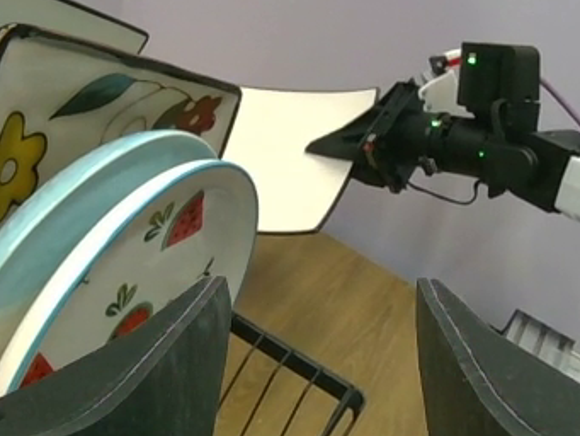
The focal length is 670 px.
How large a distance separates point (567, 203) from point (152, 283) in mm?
343

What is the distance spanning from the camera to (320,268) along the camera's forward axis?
904 mm

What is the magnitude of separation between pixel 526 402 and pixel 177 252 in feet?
0.965

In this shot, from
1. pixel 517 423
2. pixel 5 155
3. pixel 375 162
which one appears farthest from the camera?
pixel 375 162

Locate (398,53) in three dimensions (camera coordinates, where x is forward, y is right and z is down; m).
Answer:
(0.868, 0.145, -0.217)

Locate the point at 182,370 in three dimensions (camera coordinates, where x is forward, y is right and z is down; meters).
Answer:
(0.109, -0.017, 0.024)

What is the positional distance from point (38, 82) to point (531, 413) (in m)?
0.241

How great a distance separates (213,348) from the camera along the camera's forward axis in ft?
0.437

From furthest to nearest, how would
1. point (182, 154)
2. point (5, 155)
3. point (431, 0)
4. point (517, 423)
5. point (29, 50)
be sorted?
point (431, 0) > point (182, 154) > point (5, 155) > point (29, 50) > point (517, 423)

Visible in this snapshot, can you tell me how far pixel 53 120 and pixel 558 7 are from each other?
65.8 cm

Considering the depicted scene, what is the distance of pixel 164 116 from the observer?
365mm

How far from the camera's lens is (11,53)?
0.241m

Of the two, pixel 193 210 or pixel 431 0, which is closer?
pixel 193 210

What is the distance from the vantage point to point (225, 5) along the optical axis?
0.961 meters

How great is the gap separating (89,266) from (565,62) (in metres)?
0.691

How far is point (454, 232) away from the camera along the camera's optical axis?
92.6cm

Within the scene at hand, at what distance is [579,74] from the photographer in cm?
77.3

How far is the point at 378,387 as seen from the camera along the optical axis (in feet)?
2.505

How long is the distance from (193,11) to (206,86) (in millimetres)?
658

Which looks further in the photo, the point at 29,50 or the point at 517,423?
the point at 29,50

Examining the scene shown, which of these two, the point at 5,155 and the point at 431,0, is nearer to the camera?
the point at 5,155

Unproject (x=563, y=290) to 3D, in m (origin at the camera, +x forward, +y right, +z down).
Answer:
(0.885, 0.376, 0.099)

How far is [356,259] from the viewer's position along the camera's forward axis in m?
0.939
